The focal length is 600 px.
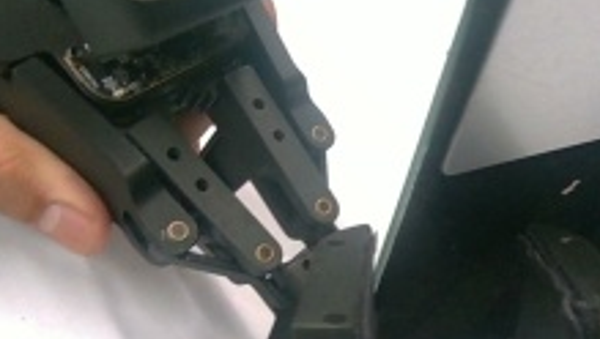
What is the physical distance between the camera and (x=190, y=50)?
0.16m

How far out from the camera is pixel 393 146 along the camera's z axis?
29.2 cm

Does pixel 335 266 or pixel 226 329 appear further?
pixel 226 329

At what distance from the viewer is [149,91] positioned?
15.6 cm

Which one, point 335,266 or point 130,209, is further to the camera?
point 130,209

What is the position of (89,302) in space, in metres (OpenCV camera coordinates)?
(-0.073, 0.047, 0.219)

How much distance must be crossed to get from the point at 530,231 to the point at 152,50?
10.6cm

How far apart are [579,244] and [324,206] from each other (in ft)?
0.31

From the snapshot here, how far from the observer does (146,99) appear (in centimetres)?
15.8

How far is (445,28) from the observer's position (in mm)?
389

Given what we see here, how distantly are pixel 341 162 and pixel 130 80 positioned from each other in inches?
5.59

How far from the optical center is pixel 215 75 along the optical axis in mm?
173

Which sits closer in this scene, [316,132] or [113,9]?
[113,9]

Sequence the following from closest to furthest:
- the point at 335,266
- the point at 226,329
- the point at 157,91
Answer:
1. the point at 335,266
2. the point at 157,91
3. the point at 226,329

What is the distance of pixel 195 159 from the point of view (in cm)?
16.0

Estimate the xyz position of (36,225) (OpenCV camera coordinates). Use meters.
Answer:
(-0.068, 0.015, 0.168)

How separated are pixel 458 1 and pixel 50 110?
0.34 meters

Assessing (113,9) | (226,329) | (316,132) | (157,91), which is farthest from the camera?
(226,329)

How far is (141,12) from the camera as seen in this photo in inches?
4.92

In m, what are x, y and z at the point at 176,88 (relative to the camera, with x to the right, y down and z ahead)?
(-0.031, -0.020, 0.165)

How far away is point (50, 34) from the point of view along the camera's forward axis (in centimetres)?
14.8

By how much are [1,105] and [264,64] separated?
0.217ft

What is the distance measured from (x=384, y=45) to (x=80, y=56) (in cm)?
24.7
